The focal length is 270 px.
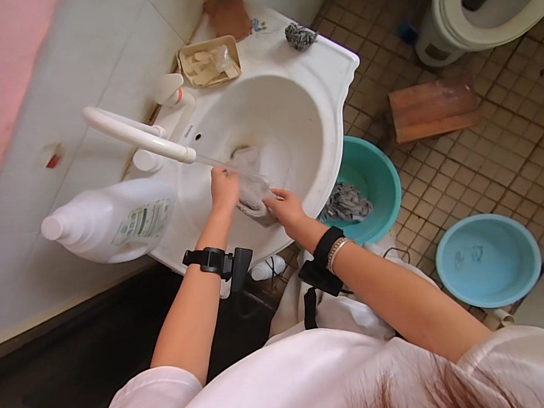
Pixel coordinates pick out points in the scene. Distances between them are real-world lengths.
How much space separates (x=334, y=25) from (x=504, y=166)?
101.5 centimetres

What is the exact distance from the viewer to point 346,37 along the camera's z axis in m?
1.295

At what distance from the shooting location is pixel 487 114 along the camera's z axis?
1223 mm

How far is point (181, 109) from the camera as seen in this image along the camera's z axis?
0.575 meters

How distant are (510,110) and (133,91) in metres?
1.507

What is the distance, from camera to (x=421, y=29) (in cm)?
119.6

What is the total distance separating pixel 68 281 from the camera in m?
0.629

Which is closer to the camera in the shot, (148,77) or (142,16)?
(142,16)

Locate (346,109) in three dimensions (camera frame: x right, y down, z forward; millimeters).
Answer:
(374, -476, 1360)

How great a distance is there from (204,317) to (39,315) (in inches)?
19.82

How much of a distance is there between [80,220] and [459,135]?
1.447 meters

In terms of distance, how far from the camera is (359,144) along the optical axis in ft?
3.777

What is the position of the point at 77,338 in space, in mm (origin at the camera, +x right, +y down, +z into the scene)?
(-457, 317, 638)

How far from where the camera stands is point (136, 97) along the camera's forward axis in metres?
0.537

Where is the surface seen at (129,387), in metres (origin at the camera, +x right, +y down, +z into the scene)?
(-0.156, 0.200, 0.297)

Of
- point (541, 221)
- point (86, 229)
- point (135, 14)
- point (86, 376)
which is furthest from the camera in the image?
point (541, 221)

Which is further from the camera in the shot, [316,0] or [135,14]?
[316,0]

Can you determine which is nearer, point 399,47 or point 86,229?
point 86,229

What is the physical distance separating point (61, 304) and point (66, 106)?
48.4 centimetres

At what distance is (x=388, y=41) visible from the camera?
131.7cm

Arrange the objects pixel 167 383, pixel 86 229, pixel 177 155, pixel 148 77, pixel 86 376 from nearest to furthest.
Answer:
pixel 167 383 → pixel 177 155 → pixel 86 229 → pixel 148 77 → pixel 86 376

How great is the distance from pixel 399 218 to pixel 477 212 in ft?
1.121

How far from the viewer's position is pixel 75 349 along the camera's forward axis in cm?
62.3
